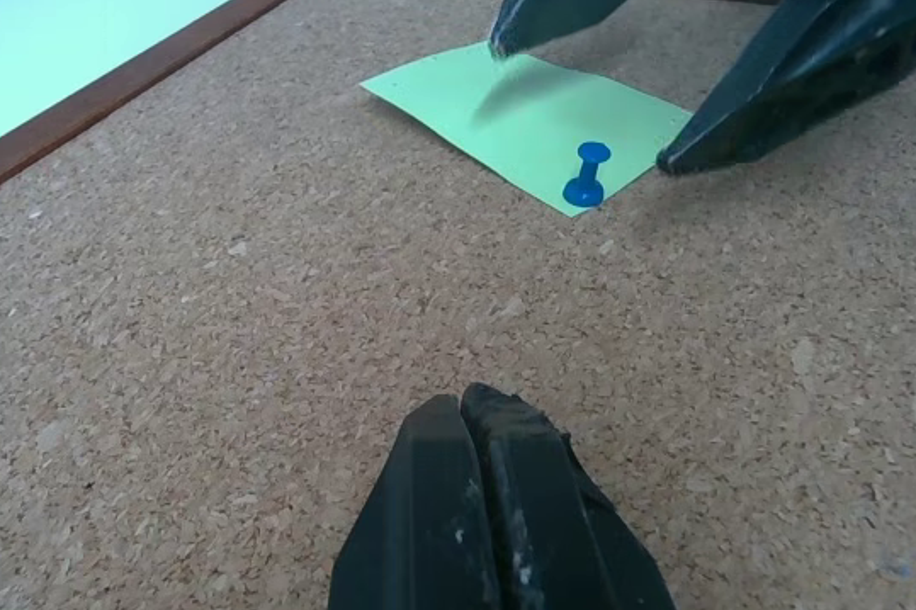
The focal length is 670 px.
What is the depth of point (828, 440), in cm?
10.0
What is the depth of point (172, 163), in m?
0.172
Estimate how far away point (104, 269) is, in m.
0.145
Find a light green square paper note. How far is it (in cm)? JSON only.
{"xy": [520, 114], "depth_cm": 17.0}
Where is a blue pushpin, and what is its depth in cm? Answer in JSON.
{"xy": [585, 192], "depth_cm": 14.3}
